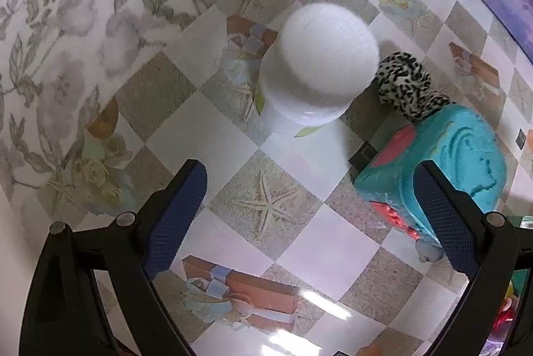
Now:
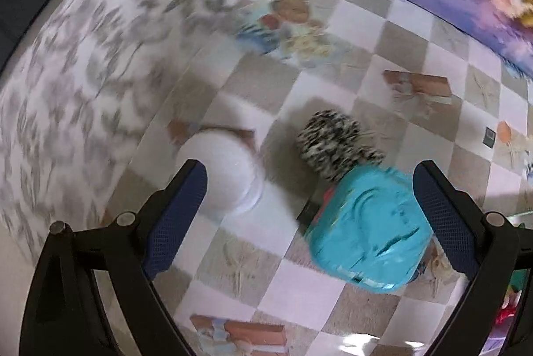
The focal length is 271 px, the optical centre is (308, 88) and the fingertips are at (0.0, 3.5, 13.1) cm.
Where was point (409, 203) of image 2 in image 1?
[493, 154]
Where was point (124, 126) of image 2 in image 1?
[170, 8]
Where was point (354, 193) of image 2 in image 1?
[453, 126]
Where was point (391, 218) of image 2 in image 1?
[479, 164]
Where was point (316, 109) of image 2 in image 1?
[394, 50]
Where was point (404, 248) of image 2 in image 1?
[484, 199]
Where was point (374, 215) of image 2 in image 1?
[467, 155]
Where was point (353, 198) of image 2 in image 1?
[452, 131]
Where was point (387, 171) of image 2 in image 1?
[476, 116]
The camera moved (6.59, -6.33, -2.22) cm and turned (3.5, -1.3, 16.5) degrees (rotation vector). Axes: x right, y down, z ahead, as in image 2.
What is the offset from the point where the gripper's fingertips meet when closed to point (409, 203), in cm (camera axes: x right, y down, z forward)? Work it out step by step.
Same point in image 1: (493, 154)
Lens distortion: too large to triangulate
Depth by eye: about 16.4 cm
Right of the camera: about 6.9 cm
Down from the camera: about 7.9 cm
Offset = (right, down, depth) - fingertips = (6.9, 7.9, 16.4) - (0.0, 3.5, 13.1) = (6.9, 4.4, 3.3) cm
Is that point where the fingertips would close? no
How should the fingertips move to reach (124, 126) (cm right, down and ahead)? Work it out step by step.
Same point in image 1: (170, 8)
Lens distortion: too large to triangulate
Depth by eye: about 24.2 cm
Right of the camera: about -19.9 cm
Down from the camera: about 4.2 cm
Offset = (right, down, depth) - fingertips = (-19.9, 4.2, 24.2) - (0.0, 3.5, 13.1) = (-19.9, 0.7, 11.1) cm
Is that point where the fingertips would close? no
